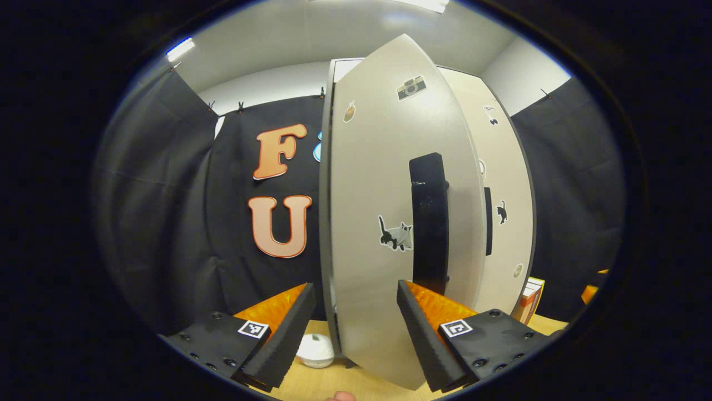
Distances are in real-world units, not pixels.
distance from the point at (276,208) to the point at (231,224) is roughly 10.1 in
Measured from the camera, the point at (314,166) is 31.0 in away.
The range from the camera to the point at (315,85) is 34.1 in.
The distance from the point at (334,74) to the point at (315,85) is 26.8 in.
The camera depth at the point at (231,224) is 27.0 in.
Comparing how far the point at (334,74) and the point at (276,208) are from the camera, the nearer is the point at (334,74).
